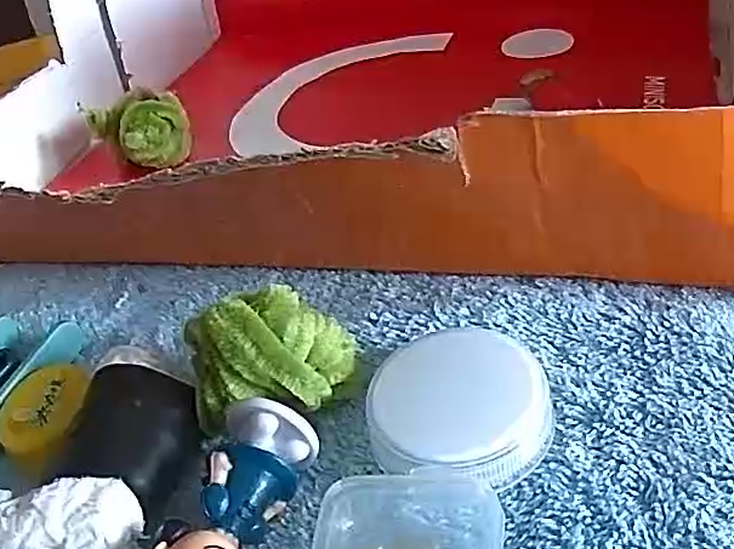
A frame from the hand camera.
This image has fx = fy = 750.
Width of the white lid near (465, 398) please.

About 1.5 in.

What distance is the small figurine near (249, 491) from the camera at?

About 5.5 in.

